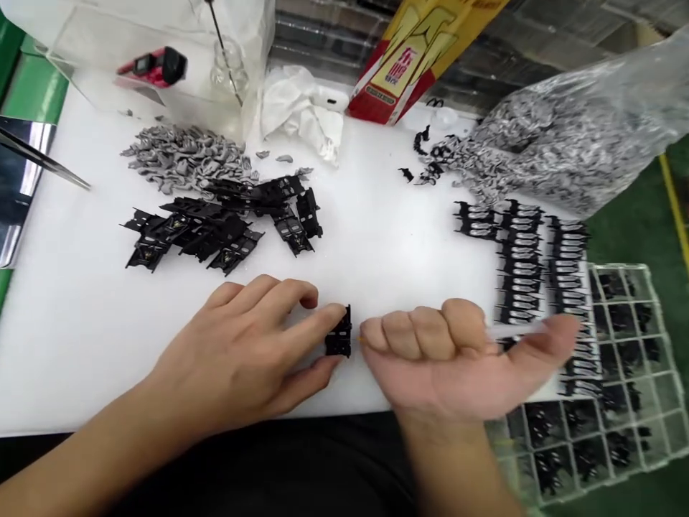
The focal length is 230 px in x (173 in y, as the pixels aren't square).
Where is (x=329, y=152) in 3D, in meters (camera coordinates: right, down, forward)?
(-0.017, -0.139, 0.227)

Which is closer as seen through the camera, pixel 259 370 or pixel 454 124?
pixel 259 370

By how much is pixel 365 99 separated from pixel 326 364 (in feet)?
1.109

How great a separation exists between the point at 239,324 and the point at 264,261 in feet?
0.272

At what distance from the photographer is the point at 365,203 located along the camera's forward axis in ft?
0.811

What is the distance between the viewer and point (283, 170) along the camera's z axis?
0.213 meters

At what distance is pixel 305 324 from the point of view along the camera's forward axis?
0.497 feet

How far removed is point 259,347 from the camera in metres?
0.129

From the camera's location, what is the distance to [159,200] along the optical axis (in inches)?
6.42

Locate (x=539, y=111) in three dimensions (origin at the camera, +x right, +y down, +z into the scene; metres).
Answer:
(0.209, -0.217, 0.308)

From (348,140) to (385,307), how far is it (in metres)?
0.234

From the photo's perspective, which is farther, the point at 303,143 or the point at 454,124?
the point at 454,124

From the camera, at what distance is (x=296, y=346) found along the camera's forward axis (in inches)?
5.46

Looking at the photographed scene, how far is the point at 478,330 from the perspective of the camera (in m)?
0.165

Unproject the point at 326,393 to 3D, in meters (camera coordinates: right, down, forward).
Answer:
(-0.017, 0.154, 0.196)

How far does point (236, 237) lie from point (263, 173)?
0.086 m

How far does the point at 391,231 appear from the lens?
0.255 metres

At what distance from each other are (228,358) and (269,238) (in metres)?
0.131

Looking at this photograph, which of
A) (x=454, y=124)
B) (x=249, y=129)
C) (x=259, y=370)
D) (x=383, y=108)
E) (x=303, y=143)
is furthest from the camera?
(x=454, y=124)

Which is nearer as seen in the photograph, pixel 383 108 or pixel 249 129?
pixel 249 129

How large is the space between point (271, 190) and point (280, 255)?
0.246 feet

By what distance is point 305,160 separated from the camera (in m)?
0.225

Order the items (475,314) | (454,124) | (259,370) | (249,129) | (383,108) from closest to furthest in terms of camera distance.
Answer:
(259,370), (475,314), (249,129), (383,108), (454,124)
